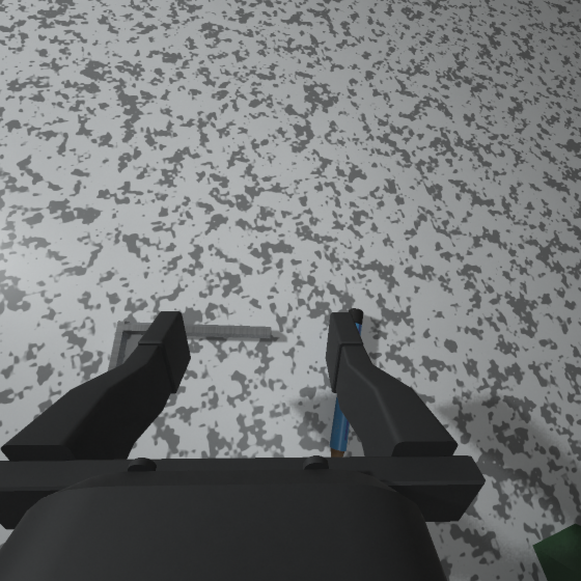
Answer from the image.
Order the point at (491, 222) and the point at (8, 359) by distance to the camera: which is closest?
the point at (8, 359)
Camera distance of the hex key @ (191, 331)?
approximately 5.8 inches
For this photo, is the point at (430, 160) or the point at (576, 407) closer to the camera?
the point at (576, 407)
What's the z-distance of the point at (28, 407) from the camera?
approximately 5.2 inches
